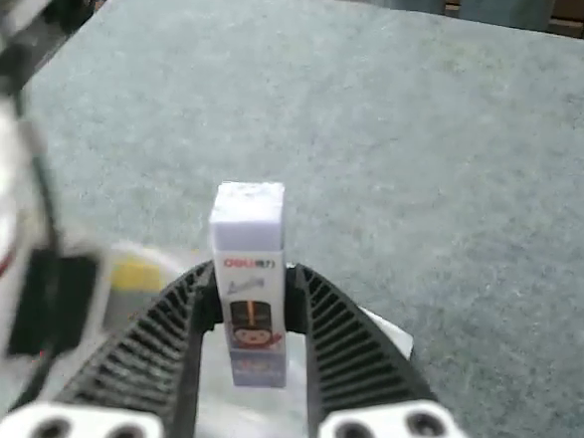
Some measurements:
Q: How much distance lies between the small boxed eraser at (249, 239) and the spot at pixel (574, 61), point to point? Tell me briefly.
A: 0.407 m
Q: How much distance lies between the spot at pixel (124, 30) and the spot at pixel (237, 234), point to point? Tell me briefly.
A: 0.604 m
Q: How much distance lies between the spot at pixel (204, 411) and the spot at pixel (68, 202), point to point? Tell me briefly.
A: 0.276 m
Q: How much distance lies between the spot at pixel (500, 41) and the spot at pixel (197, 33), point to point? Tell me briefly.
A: 0.351 m
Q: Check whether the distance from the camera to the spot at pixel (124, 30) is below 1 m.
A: yep
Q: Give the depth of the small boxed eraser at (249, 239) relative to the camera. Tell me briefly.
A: Estimated at 0.116 m.
